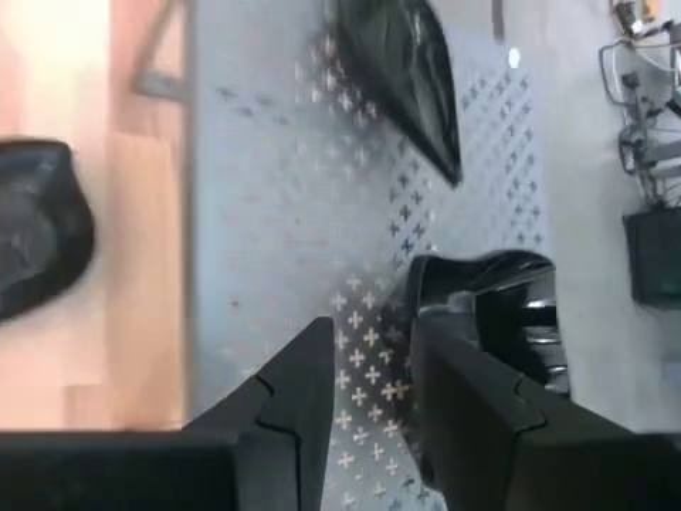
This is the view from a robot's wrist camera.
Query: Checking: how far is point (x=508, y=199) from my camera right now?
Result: 258 mm
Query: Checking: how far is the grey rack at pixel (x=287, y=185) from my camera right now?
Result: 180 mm
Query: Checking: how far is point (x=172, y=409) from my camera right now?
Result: 273 mm
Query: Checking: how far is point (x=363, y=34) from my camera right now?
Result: 190 mm
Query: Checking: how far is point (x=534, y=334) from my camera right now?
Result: 200 mm
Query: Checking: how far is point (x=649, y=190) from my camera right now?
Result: 2348 mm
